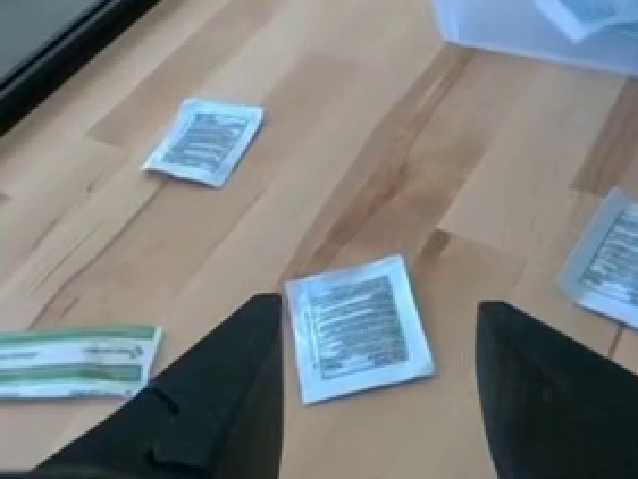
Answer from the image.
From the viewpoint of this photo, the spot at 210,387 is 0.077 m away.
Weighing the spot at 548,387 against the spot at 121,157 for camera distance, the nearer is the spot at 548,387.
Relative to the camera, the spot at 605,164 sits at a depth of 0.330 m.
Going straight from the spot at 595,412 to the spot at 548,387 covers 0.009 m.
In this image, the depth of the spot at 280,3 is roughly 0.475 m.
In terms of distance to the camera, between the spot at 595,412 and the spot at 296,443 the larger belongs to the spot at 296,443.
